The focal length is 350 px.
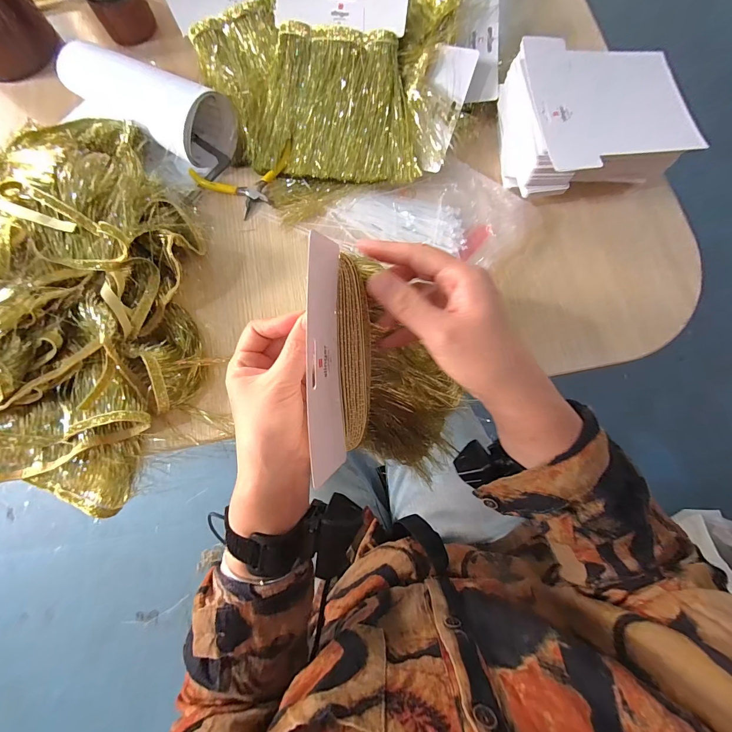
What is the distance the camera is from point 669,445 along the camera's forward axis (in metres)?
1.354

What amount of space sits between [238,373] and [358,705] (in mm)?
229

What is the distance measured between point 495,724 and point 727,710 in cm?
11.8

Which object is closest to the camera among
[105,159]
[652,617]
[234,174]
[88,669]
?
[652,617]

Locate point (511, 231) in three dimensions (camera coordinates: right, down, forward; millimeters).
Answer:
(177, -164, 421)

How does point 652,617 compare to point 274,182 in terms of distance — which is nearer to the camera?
point 652,617

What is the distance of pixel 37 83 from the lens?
496 millimetres

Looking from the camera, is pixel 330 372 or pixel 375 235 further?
pixel 375 235

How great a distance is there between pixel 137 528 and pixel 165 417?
3.039ft

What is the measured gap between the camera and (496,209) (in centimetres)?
42.8

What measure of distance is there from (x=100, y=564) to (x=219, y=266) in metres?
1.123

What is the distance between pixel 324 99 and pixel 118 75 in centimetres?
25.5

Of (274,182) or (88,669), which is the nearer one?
(274,182)

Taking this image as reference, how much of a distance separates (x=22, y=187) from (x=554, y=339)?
62.0 centimetres

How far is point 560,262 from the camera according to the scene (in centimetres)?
43.1

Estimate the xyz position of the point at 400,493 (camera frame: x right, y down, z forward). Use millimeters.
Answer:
(57, 210, 568)

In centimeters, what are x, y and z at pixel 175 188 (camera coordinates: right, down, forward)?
(-23.5, -21.9, 42.6)

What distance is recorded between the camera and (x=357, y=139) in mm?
431

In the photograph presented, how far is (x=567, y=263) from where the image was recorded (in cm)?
43.0

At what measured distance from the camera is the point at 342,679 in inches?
9.10

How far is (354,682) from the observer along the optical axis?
227 millimetres

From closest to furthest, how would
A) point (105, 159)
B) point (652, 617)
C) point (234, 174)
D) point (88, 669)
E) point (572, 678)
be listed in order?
point (572, 678) → point (652, 617) → point (105, 159) → point (234, 174) → point (88, 669)

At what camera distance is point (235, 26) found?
0.446m
